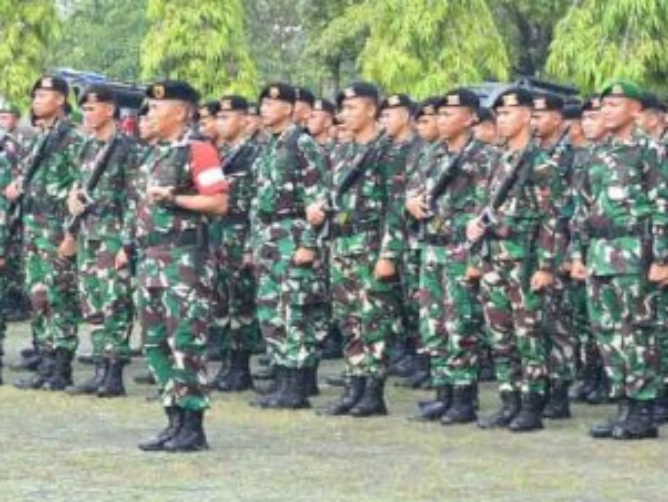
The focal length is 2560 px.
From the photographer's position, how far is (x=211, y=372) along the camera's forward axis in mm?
16587

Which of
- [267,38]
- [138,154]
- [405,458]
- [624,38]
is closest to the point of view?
[405,458]

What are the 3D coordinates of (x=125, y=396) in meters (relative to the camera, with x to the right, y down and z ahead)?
(-1.24, 0.87, 15.22)

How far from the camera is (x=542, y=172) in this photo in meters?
13.8

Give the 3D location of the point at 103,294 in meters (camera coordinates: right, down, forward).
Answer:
(-1.34, 0.25, 14.88)

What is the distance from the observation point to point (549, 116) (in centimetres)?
1399

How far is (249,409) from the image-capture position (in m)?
14.6

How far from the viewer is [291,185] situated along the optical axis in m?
14.9

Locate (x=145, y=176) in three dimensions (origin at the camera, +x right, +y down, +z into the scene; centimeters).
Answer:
(-91, -36, 1237)

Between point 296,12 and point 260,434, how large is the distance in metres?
28.3

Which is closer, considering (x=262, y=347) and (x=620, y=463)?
(x=620, y=463)

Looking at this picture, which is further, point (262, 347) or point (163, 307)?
point (262, 347)

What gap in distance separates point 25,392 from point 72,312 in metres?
0.61

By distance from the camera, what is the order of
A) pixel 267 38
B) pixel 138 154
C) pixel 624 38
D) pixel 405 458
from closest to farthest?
pixel 405 458 → pixel 138 154 → pixel 624 38 → pixel 267 38

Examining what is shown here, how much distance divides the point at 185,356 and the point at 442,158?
276 cm

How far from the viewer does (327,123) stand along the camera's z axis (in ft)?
55.6

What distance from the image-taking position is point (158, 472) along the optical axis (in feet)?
36.9

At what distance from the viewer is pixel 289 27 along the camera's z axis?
137ft

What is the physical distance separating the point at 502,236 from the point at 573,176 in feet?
1.62

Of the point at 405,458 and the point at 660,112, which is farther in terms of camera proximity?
the point at 660,112

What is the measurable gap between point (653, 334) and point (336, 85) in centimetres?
2303

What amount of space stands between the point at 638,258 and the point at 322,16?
23.3 metres

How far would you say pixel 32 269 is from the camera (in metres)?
15.8
